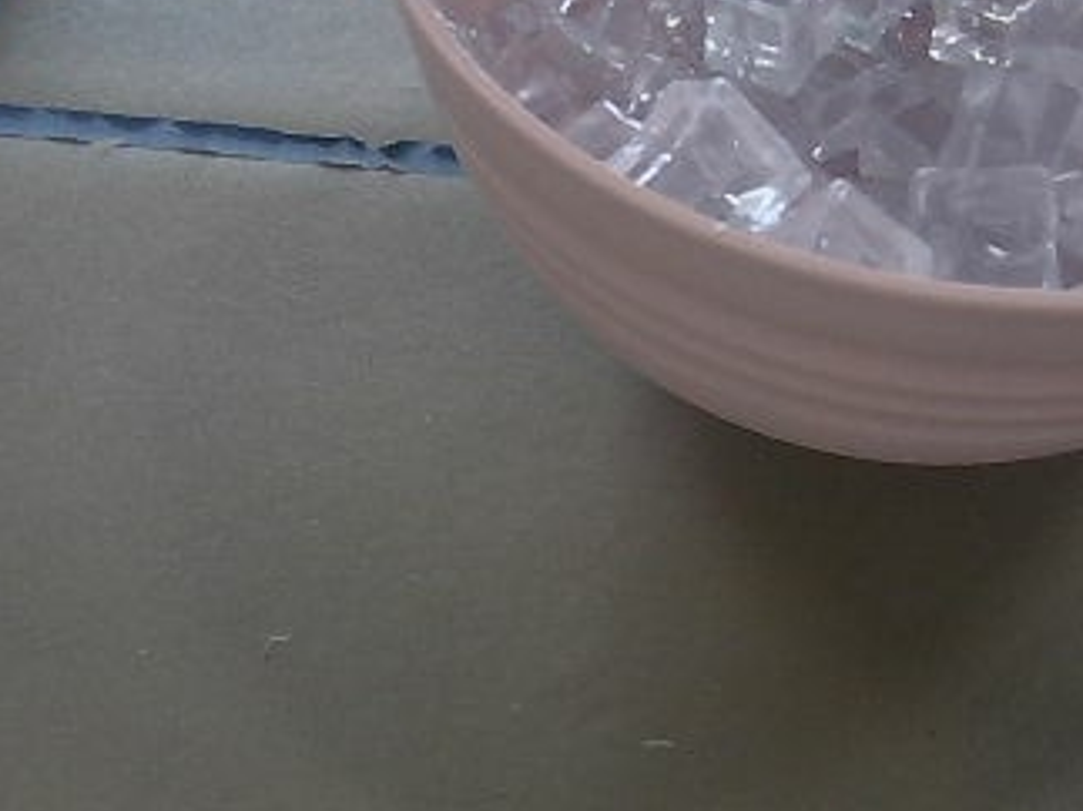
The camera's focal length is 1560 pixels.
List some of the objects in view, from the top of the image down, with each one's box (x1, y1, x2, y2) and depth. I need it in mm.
1. clear ice cube: [825, 60, 962, 188]; 284 mm
2. clear ice cube: [627, 77, 815, 231]; 236 mm
3. clear ice cube: [909, 164, 1060, 288]; 258 mm
4. clear ice cube: [771, 181, 935, 278]; 235 mm

